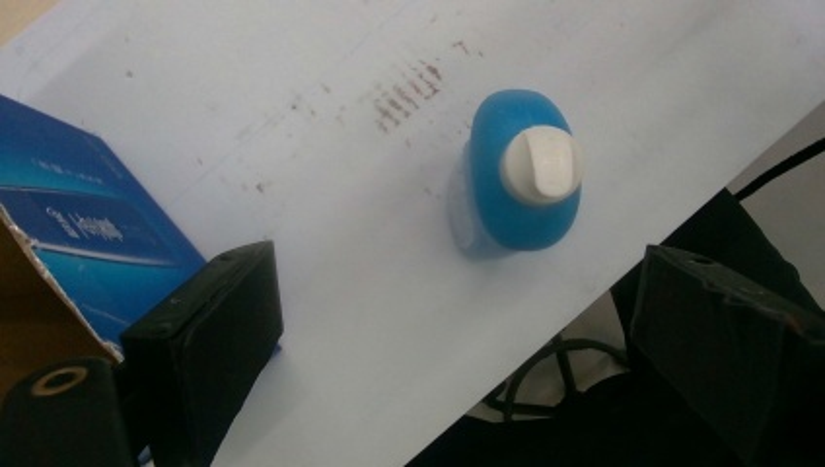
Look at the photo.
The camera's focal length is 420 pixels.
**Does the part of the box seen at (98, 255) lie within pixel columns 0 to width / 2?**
yes

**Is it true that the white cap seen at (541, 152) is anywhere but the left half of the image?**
yes

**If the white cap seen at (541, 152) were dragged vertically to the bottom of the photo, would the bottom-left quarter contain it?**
no

